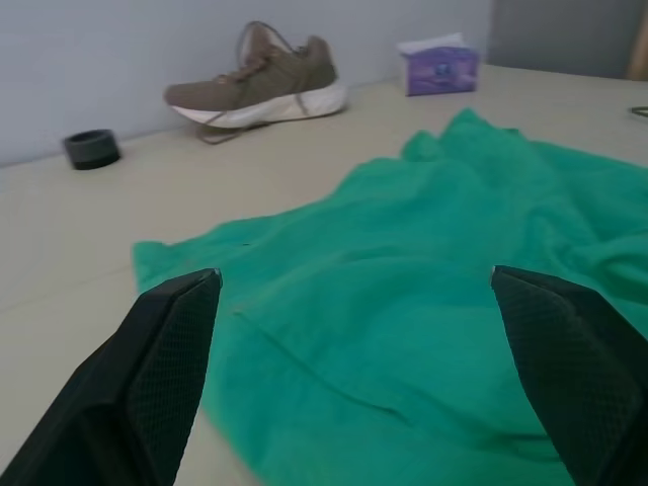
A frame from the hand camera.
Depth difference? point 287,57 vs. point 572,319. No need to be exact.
49 cm.
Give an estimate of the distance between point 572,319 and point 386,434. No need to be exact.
11 cm.
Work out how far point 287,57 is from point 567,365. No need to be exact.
57 cm.
